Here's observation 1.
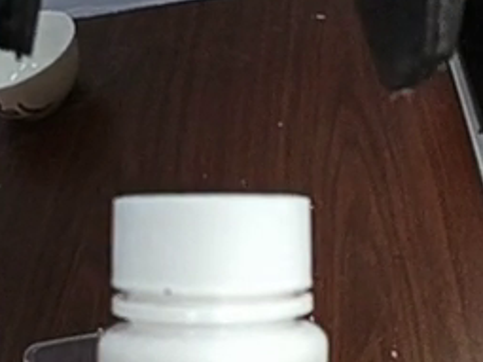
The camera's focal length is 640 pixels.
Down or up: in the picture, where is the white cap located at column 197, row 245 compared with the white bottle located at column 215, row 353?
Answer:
Up
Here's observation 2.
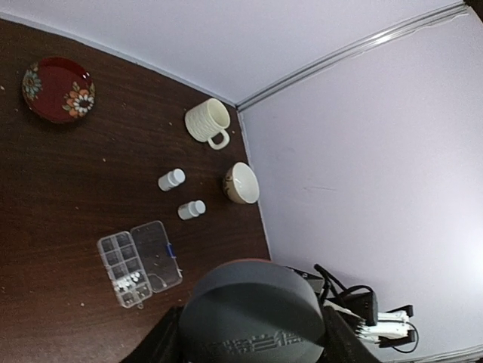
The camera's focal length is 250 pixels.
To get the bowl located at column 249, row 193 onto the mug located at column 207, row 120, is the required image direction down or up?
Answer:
Up
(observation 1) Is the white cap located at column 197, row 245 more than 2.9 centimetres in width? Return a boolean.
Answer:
False
